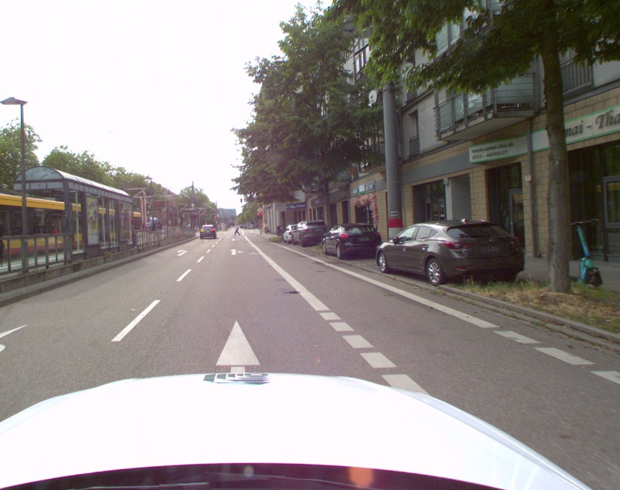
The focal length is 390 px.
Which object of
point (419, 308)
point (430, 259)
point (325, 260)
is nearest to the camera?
point (419, 308)

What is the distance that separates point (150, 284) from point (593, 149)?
1253cm

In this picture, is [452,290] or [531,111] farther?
[531,111]

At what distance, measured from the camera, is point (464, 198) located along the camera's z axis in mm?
18102

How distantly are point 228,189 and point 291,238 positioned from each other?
9710mm

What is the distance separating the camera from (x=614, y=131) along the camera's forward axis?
10.9 meters

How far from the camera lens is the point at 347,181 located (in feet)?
103

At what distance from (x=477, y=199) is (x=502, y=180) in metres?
1.11

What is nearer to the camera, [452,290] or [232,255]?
[452,290]

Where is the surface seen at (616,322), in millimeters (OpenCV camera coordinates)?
(3795, 954, 6035)

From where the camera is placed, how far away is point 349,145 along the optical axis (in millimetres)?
21598

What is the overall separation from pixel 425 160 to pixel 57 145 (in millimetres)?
69093

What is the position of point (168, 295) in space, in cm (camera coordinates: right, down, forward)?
(-308, 110, 818)

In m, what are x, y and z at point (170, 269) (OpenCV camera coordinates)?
(-4.93, 0.87, 13.20)

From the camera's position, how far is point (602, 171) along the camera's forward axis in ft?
38.7

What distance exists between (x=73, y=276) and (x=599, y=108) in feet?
47.0

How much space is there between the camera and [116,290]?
8764 millimetres

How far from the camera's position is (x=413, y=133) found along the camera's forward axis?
21.4 metres

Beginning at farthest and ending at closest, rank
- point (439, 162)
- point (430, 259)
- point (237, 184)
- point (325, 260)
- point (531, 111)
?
1. point (237, 184)
2. point (439, 162)
3. point (325, 260)
4. point (531, 111)
5. point (430, 259)

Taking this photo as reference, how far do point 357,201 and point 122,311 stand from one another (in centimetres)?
2453

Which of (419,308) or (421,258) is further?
(421,258)

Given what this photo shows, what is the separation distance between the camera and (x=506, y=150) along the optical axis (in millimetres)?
14140

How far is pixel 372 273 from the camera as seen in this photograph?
12141 mm
